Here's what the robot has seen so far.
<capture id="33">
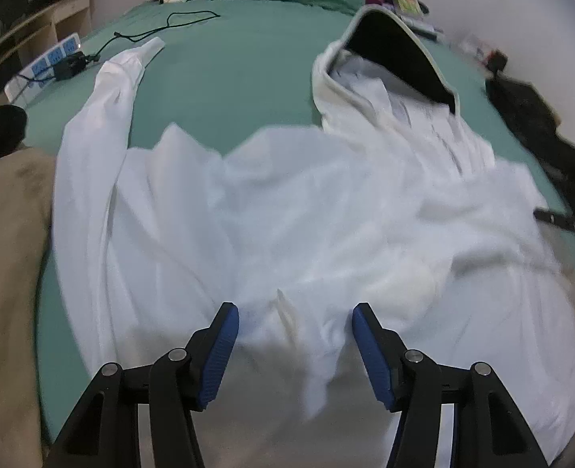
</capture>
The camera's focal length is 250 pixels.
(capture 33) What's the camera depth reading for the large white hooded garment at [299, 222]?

5.1 inches

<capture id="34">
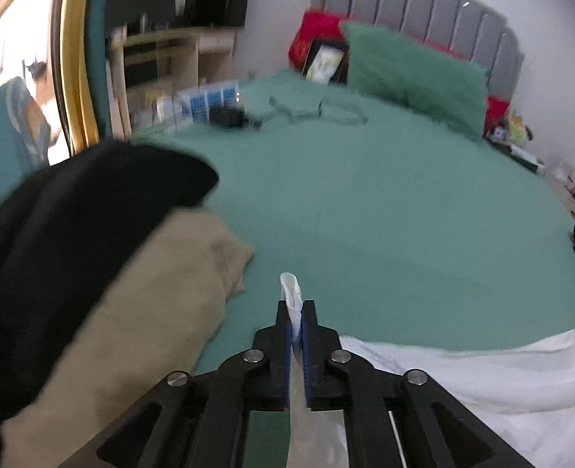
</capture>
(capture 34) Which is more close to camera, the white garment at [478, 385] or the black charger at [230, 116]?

the white garment

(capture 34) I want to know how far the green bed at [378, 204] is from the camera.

11.6 inches

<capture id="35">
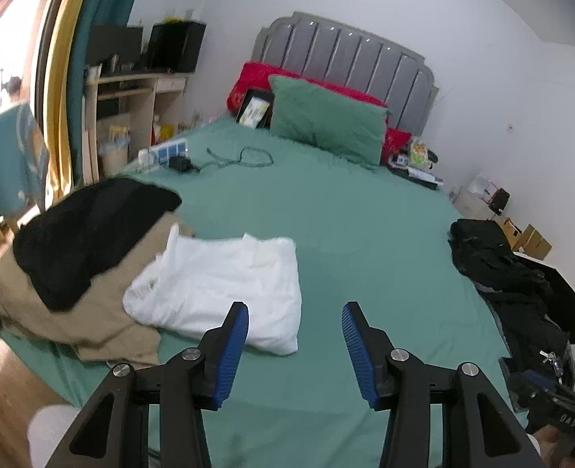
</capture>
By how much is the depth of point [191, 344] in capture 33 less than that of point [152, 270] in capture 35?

9.0 inches

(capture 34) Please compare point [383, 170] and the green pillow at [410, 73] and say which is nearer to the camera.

point [383, 170]

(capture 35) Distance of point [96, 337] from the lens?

7.8 inches

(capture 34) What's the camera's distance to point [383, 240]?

9.8 inches

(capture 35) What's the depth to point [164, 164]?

25.4 inches

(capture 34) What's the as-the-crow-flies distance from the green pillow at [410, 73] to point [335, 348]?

39.9 inches

